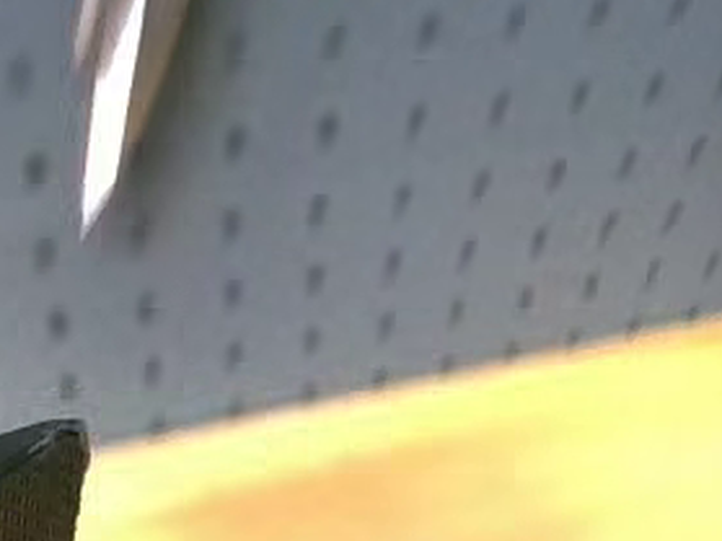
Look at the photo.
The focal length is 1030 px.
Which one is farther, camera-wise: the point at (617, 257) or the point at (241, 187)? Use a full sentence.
Given the point at (617, 257) and the point at (241, 187), the farther one from the lens is the point at (617, 257).
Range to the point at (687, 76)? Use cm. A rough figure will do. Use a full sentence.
Measured from the camera, the point at (687, 76) is 30 cm away.
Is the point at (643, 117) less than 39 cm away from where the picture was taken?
Yes.
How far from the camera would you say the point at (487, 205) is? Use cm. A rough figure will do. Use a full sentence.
In this image, the depth of the point at (487, 205) is roughly 31 cm.
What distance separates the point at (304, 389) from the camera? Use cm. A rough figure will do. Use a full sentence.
The photo places the point at (304, 389) at a depth of 34 cm.
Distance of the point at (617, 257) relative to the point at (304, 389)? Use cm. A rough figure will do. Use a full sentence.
The vector from the point at (304, 389) to the point at (617, 257) has a length of 11 cm.
